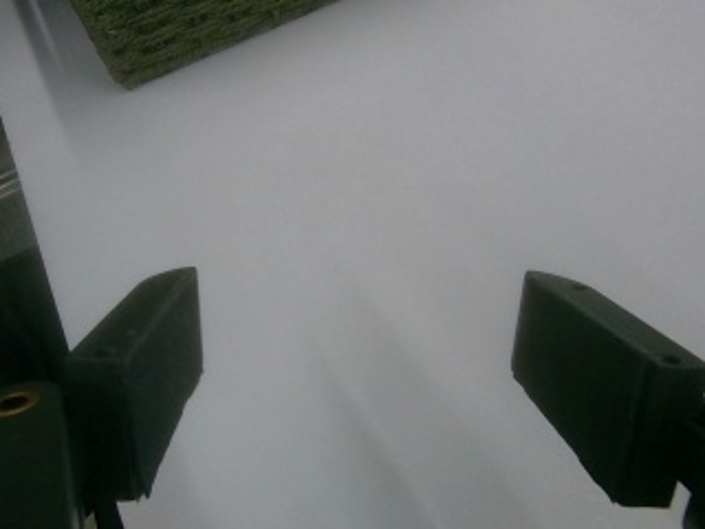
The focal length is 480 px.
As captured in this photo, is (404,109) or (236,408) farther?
(404,109)

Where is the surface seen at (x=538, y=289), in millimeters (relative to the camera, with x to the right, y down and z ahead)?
(36, 5, 96)

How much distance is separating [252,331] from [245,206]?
0.07 metres

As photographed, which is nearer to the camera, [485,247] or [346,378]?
[346,378]

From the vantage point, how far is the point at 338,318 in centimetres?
20.5

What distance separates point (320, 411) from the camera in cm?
18.4

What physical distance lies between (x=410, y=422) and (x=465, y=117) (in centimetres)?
17.1

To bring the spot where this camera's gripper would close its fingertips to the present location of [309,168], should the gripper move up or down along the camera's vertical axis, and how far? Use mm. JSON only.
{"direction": "up", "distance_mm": 58}

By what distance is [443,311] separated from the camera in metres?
0.20

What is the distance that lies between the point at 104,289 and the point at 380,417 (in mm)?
140

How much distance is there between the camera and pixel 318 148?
0.26m

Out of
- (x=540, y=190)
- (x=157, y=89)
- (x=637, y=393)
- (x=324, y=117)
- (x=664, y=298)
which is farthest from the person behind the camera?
(x=157, y=89)

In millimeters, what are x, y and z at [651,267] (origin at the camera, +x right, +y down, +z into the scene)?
(126, 1, 213)

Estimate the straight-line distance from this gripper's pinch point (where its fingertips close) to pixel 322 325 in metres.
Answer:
0.09

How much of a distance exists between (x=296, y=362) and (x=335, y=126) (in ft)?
0.47

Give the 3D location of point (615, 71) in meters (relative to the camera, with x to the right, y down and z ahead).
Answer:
(0.150, -0.110, 0.285)

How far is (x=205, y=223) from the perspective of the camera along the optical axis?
23.8 cm

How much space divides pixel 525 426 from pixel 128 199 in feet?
0.71

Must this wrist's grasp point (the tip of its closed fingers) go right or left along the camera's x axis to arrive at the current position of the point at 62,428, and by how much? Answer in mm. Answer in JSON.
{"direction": "left", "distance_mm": 37}

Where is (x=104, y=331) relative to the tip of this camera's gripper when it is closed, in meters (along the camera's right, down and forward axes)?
(-0.038, 0.004, -0.041)

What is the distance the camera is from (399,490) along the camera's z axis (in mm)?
168

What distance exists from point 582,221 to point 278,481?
0.570 feet

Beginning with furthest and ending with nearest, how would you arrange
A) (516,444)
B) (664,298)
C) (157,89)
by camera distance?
(157,89)
(664,298)
(516,444)

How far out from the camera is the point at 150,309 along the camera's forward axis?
0.08 meters

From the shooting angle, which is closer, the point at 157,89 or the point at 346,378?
the point at 346,378

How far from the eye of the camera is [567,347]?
0.291ft

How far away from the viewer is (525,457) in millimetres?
173
